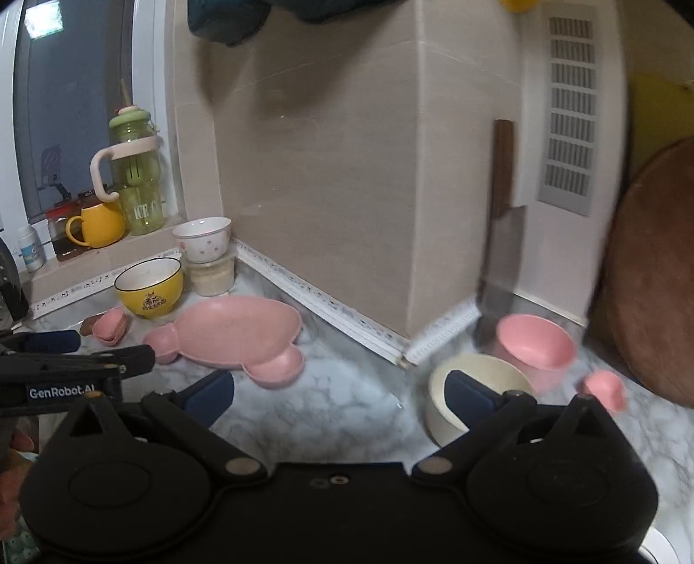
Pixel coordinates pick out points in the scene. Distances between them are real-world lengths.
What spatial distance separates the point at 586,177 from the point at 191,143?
66.1cm

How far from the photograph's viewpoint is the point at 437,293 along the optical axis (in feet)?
1.14

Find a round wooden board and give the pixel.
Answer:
(654,269)

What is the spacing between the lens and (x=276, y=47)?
334 millimetres

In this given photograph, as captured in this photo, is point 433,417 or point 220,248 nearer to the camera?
point 433,417

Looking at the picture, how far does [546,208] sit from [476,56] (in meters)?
0.23

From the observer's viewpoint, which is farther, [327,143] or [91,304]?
[91,304]

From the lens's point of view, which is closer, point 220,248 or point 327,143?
point 327,143

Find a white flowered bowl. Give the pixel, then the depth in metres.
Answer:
(201,239), 0.505 metres

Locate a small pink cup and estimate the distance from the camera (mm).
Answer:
(603, 387), 321 mm

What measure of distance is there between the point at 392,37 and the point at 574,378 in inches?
18.11

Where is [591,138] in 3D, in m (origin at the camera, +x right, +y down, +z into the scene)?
(0.313, -0.187, 0.300)

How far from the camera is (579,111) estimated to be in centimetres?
29.9

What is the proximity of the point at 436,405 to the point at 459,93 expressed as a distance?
0.951 ft

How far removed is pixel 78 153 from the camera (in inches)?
17.87

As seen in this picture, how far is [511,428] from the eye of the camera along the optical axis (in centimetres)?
6.9

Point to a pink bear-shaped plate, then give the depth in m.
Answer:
(237, 329), 0.476 m

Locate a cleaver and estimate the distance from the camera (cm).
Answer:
[500,256], 39.2 cm

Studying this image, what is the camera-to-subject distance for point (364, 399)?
0.36 m

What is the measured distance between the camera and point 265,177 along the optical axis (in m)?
0.45

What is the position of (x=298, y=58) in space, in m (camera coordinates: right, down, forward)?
(-0.055, -0.261, 0.312)

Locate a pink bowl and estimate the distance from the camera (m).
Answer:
(534, 343), 0.397 m

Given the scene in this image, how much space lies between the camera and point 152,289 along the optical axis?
455 mm
